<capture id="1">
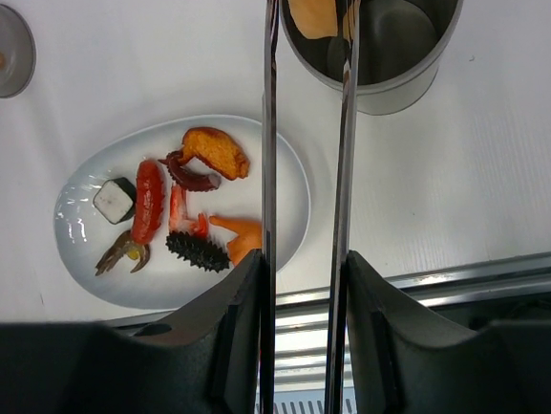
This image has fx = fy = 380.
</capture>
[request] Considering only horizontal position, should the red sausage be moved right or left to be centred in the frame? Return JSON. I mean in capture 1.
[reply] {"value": "right"}
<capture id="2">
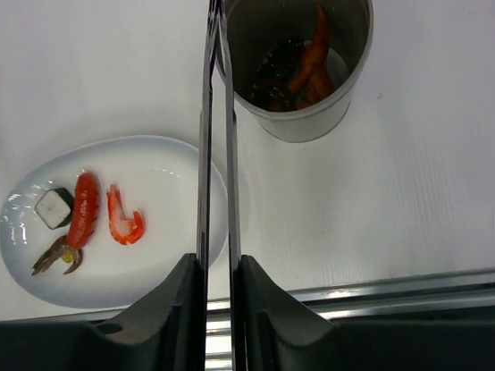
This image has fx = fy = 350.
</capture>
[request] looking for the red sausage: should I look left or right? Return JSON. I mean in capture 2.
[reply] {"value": "left"}
